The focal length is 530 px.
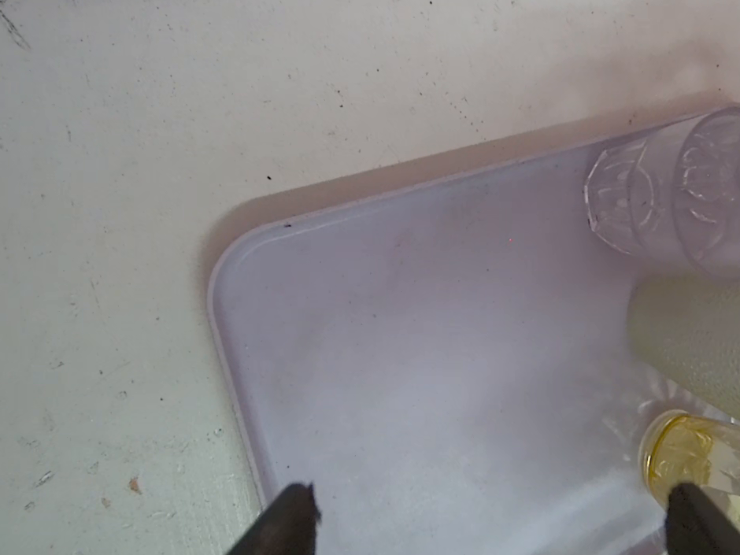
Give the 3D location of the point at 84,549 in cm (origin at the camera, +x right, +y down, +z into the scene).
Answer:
(-12.2, 11.2, 28.8)

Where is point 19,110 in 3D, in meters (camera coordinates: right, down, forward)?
(-0.144, -0.069, 0.260)

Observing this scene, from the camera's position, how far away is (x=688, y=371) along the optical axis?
0.905ft

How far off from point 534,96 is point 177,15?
0.629 ft

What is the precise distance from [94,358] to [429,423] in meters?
0.164

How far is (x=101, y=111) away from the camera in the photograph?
265 mm

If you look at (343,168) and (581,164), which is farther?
(581,164)

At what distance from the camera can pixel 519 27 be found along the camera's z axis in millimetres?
294

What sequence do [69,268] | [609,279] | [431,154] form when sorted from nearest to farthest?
[69,268] → [431,154] → [609,279]

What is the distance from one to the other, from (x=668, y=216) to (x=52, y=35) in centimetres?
29.0

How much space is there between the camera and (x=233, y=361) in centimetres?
28.5

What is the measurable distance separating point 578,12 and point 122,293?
11.35 inches

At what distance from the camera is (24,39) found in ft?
0.842

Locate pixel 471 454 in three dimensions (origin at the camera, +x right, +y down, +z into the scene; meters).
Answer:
(0.062, 0.097, 0.318)

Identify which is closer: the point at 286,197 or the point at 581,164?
the point at 286,197

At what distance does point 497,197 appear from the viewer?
0.302 metres

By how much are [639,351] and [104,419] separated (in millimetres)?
299

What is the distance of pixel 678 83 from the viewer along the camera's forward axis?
32.0 centimetres

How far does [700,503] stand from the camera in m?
0.079

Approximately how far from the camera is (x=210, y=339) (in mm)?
285

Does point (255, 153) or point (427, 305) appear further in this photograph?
point (427, 305)

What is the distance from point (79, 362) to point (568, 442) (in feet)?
0.875

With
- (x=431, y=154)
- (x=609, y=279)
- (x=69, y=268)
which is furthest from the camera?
(x=609, y=279)
